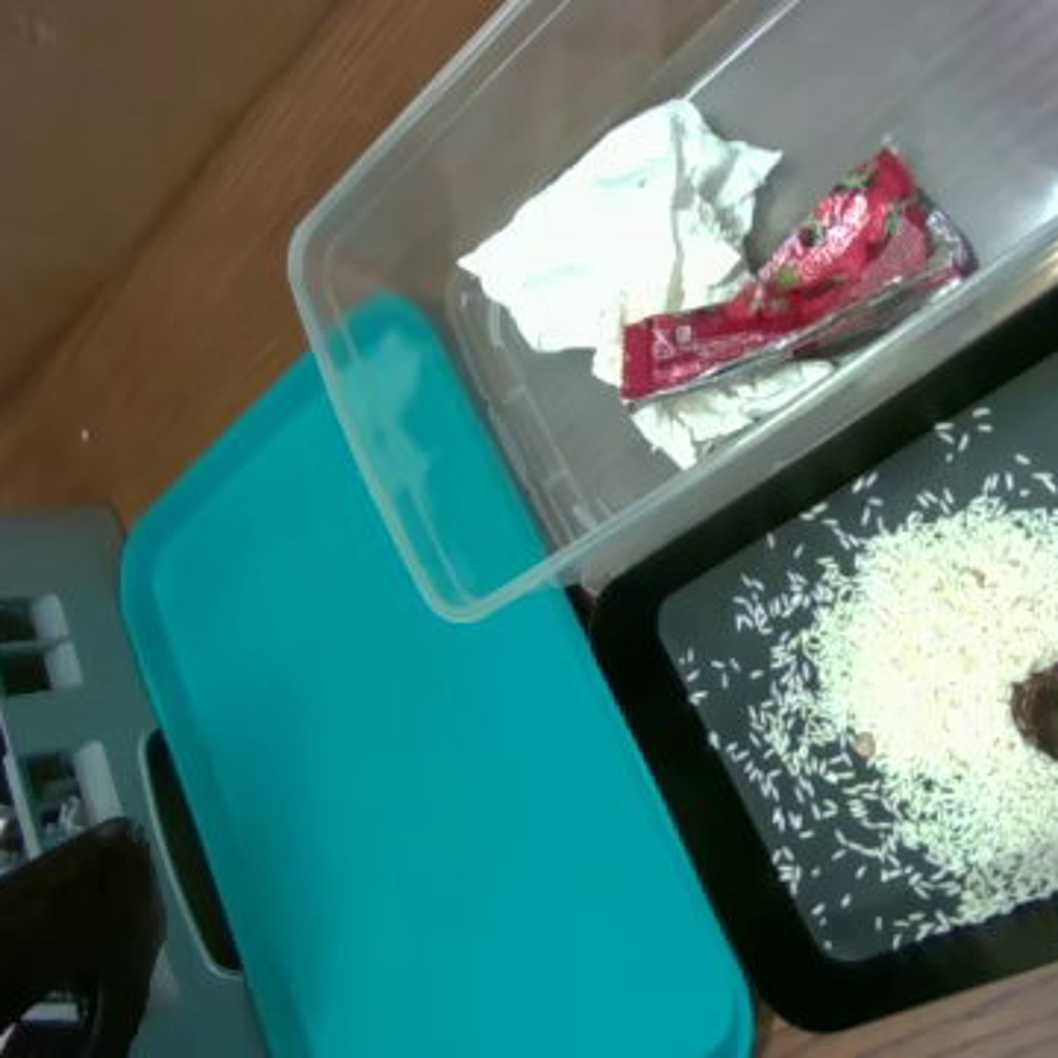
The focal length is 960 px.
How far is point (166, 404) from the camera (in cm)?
60.9
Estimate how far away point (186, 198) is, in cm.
60.0
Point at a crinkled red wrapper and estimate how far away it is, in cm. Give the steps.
Pixel: (877, 251)
Endpoints: (641, 402), (932, 208)
Size in pixels = √((932 - 641)² + (402 - 208)²) = 350 px
True size ≈ 12.6 cm
Distance = focal length × true size / size in pixels = 960 × 12.6 / 350 = 34.6 cm
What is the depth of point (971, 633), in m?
0.349
